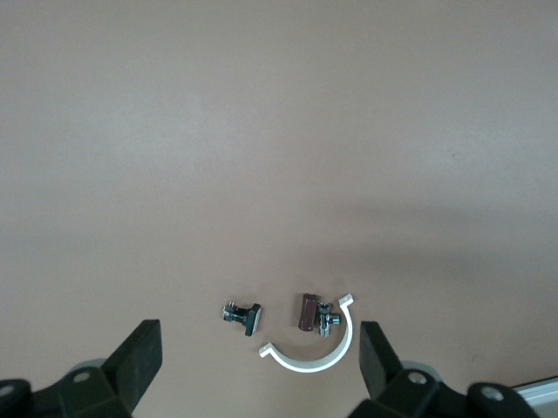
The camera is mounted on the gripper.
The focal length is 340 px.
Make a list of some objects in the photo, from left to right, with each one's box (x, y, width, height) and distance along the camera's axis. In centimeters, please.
1. white curved handle: [259, 293, 95, 80], 61.7 cm
2. dark brown knob: [298, 293, 21, 39], 59.7 cm

